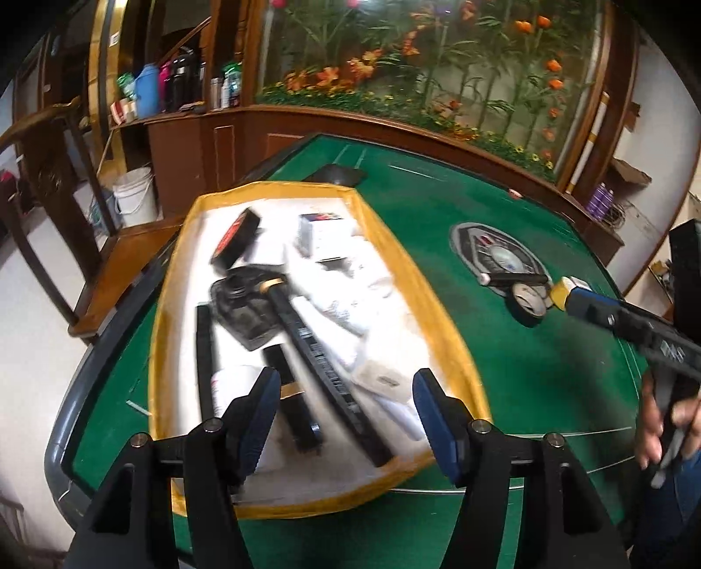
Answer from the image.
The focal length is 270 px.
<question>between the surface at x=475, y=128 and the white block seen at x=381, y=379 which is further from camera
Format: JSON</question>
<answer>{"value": "surface at x=475, y=128"}</answer>
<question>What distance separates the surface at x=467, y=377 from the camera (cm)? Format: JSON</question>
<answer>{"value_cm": 15.1}</answer>
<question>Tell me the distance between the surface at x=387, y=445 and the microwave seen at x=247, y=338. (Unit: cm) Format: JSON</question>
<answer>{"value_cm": null}</answer>
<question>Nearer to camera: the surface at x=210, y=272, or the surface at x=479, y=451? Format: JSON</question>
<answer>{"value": "surface at x=479, y=451"}</answer>
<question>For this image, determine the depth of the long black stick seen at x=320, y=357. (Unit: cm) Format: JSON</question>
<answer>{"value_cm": 15.8}</answer>
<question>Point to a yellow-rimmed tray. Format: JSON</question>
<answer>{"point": [175, 272]}</answer>
